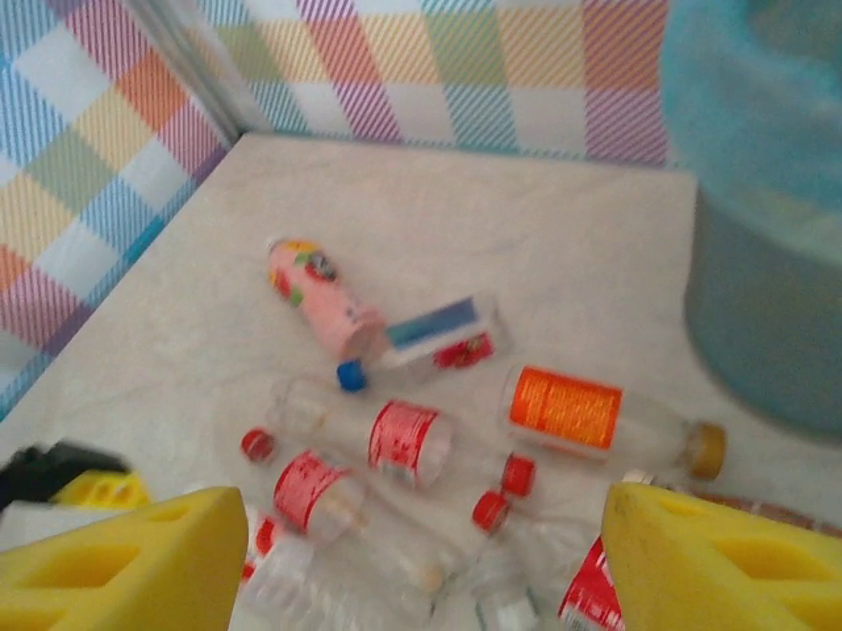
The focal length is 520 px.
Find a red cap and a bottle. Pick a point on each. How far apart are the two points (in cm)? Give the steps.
Red cap: pixel (492, 506), depth ≈ 37.4 cm
Bottle: pixel (562, 413), depth ≈ 37.9 cm
Gap in the image plane ≈ 8.5 cm
Depth gap = 37.9 - 37.4 = 0.5 cm
Straight-line distance = √(gap in the image plane² + depth gap²) = √(8.5² + 0.5²) = 8.5 cm
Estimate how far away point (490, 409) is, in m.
0.464
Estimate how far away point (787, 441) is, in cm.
38.0
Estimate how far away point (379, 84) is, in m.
0.677
